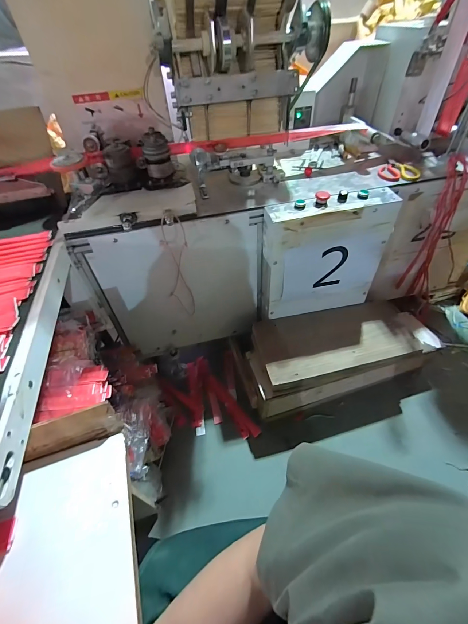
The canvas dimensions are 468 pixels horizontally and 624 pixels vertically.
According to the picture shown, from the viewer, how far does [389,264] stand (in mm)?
1031

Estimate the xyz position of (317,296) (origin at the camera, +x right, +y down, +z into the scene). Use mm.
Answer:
(272, -50, 937)

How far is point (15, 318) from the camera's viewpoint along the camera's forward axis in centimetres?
51.8

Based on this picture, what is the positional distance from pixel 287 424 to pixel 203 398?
308 mm

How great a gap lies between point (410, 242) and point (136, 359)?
40.33 inches

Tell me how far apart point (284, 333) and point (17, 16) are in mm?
1041

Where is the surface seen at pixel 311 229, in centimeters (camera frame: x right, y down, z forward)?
(20.4, -21.7, 75.7)

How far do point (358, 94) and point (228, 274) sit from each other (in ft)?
2.891

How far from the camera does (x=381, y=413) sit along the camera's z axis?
39.60 inches

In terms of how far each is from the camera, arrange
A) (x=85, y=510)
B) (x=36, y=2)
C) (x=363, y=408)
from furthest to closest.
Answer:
(x=363, y=408) → (x=36, y=2) → (x=85, y=510)

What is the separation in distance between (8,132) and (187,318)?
701 mm

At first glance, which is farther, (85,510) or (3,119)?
(3,119)

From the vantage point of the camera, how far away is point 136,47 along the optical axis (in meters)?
0.742

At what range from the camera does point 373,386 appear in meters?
1.030

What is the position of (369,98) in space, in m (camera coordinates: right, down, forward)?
(0.497, -0.785, 1.059)

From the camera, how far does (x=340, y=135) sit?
106.8 cm

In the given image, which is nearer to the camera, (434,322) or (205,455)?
(205,455)

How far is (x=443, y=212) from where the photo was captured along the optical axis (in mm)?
917

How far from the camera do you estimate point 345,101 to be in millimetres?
1022

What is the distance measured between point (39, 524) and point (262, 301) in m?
0.785

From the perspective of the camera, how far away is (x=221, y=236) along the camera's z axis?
79.5 centimetres

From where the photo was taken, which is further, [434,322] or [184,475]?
[434,322]

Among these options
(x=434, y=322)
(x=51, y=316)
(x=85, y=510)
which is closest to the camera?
(x=85, y=510)
